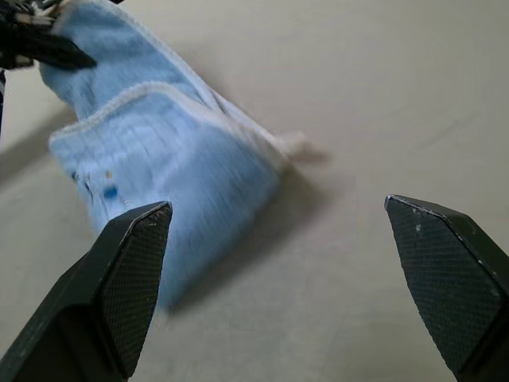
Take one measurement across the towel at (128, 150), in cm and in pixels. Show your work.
Actual size ≈ 13.9 cm
Edge pixels: (87, 205), (191, 68)
Apparent size = √((191 − 87)² + (205 − 68)²) = 172 px
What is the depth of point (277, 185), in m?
0.186
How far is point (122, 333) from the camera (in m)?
0.064
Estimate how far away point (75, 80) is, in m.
0.299
